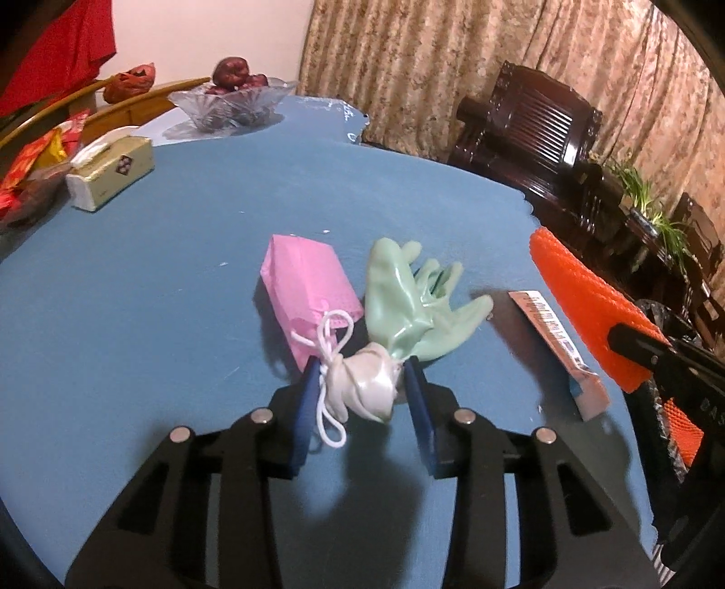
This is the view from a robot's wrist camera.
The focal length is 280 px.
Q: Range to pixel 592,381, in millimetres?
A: 147 millimetres
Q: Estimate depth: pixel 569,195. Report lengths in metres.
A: 1.127 metres
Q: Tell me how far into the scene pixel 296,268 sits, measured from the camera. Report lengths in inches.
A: 5.5 inches
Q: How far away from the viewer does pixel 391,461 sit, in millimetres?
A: 124 millimetres
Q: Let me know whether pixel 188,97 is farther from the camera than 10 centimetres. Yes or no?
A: Yes
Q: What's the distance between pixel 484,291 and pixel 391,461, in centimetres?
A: 16.0 centimetres
